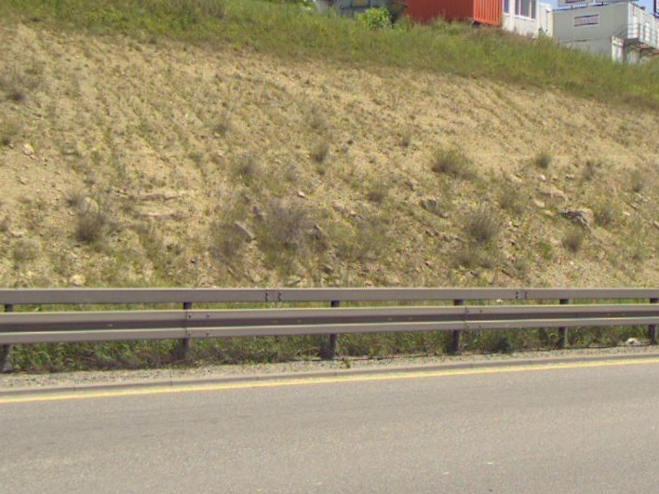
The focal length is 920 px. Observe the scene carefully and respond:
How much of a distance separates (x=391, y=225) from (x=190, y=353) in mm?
9118

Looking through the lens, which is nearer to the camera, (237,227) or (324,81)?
(237,227)

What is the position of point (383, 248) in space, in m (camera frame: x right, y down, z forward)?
(1.02, 0.03, 17.55)

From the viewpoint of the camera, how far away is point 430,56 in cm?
2846

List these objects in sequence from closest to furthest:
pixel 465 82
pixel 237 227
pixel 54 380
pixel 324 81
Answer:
pixel 54 380 < pixel 237 227 < pixel 324 81 < pixel 465 82

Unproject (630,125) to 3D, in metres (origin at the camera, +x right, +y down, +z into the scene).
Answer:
(9.70, -3.77, 29.95)

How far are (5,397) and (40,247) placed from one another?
20.9ft

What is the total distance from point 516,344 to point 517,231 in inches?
321

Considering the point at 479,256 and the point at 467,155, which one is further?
the point at 467,155

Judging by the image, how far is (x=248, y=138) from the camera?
19618 millimetres

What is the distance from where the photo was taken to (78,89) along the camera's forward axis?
18.6 m

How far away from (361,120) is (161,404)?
15358mm

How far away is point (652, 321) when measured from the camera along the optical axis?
15.0 m

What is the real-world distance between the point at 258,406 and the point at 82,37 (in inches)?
595

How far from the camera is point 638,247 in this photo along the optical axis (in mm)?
21838

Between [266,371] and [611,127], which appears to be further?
[611,127]

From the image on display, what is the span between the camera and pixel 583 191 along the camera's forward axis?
77.5 ft

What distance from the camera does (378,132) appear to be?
73.1 feet

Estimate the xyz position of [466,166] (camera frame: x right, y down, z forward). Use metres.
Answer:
(3.31, -1.85, 22.30)

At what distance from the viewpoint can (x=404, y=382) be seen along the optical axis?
9.52 metres

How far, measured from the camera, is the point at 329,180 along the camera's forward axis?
1936cm

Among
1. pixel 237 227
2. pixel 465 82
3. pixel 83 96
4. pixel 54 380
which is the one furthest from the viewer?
pixel 465 82

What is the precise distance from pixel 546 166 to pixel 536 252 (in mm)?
5083
